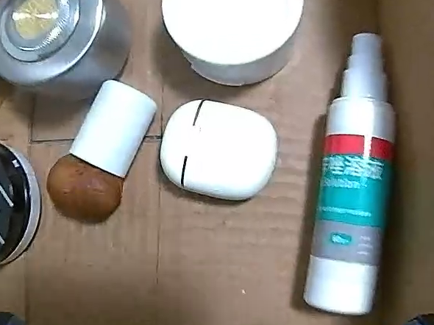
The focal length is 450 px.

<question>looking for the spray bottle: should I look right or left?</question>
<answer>Right</answer>
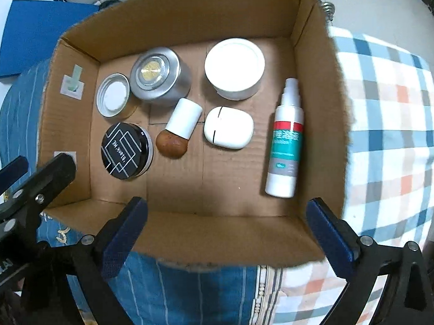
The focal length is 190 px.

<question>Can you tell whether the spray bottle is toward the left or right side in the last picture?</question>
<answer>Right</answer>
